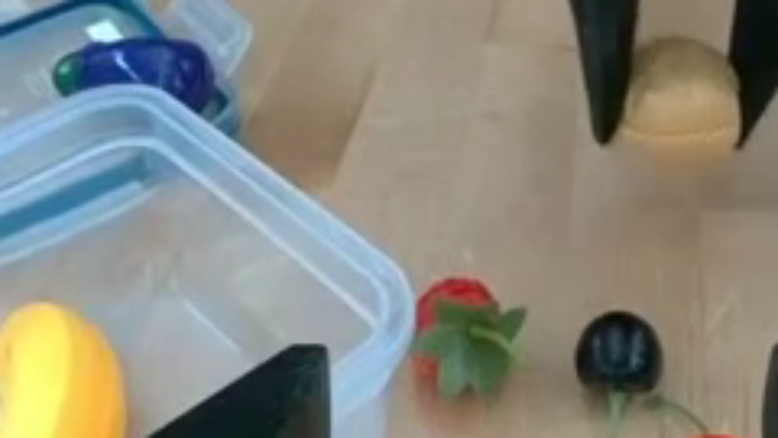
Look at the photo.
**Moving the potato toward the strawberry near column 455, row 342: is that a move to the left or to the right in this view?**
left

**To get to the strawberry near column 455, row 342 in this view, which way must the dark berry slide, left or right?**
left

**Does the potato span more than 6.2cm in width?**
no

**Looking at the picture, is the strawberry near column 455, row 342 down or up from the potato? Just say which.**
down

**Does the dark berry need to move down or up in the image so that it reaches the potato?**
up

